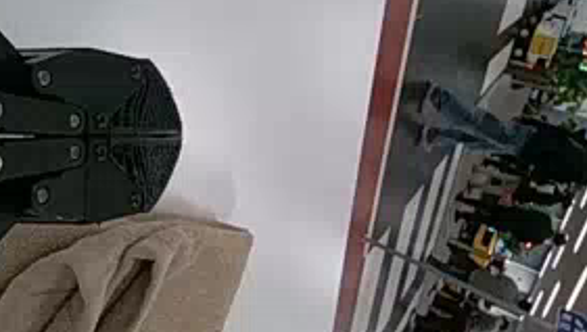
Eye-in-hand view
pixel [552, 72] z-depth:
790.7 centimeters
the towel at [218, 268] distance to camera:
35.7 centimeters
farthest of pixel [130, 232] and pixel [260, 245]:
pixel [260, 245]
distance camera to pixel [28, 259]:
25.6 centimeters
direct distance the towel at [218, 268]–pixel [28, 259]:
13.4 centimeters
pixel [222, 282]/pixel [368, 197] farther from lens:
pixel [368, 197]
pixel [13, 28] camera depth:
21.0 centimeters
